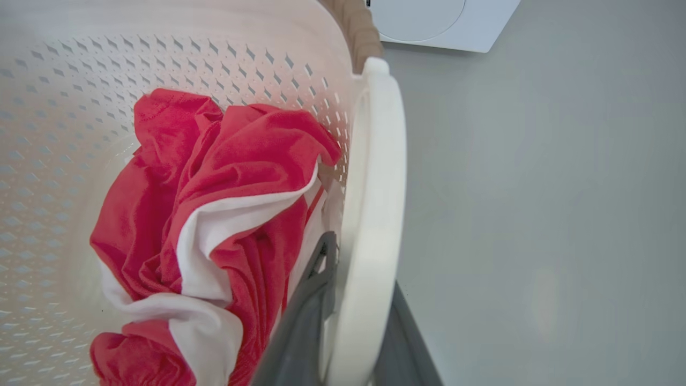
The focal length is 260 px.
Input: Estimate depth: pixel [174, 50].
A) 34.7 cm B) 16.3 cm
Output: B
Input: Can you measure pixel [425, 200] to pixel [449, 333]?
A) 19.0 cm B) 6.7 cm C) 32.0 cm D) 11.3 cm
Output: D
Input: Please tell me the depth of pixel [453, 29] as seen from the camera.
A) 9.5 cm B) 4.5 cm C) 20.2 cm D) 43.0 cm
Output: C
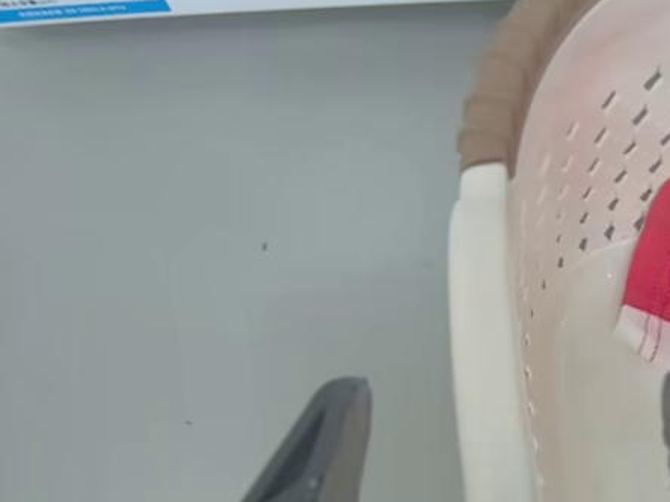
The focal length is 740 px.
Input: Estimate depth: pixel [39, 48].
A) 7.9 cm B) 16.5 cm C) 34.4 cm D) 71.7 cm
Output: C
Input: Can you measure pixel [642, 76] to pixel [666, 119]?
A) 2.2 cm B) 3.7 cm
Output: A
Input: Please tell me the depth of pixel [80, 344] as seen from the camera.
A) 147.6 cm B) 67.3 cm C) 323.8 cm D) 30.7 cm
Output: D
